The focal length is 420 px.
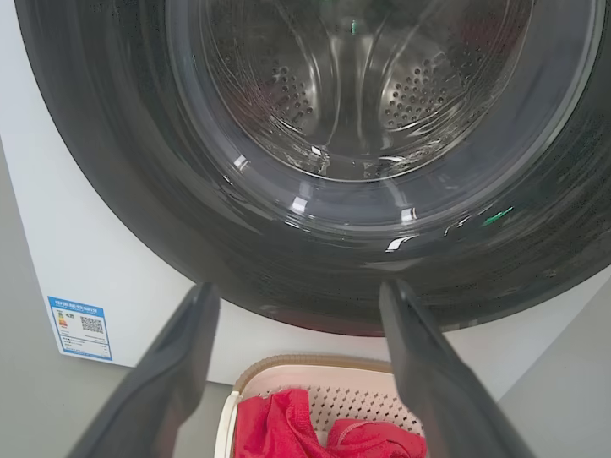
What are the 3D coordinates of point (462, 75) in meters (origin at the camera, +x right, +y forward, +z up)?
(0.128, 0.337, 0.125)

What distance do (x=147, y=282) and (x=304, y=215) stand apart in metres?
0.200

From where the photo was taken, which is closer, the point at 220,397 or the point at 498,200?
the point at 498,200

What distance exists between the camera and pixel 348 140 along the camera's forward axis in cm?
38.8

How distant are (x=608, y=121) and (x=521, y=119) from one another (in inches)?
2.39

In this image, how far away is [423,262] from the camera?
0.379 meters

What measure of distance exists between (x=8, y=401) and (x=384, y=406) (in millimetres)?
474

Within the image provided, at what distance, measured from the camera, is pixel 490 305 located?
1.241 feet

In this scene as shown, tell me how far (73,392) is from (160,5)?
49.5 cm

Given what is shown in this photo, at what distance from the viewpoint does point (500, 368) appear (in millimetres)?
498

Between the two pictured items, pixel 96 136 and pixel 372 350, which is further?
pixel 372 350

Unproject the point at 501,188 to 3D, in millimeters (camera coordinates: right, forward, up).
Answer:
(164, 349, 34)

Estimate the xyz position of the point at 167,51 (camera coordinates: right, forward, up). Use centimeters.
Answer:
(-10.5, 31.0, 13.5)

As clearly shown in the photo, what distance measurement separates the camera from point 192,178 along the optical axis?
34.8 centimetres

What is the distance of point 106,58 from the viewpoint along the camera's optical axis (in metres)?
0.288

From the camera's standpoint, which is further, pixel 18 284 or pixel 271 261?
pixel 18 284

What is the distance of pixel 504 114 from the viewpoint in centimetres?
33.8

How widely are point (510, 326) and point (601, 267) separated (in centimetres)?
13.7

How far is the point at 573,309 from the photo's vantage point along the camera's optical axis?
44.0 cm

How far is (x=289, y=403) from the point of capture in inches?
18.36

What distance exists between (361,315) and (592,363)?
63.0cm
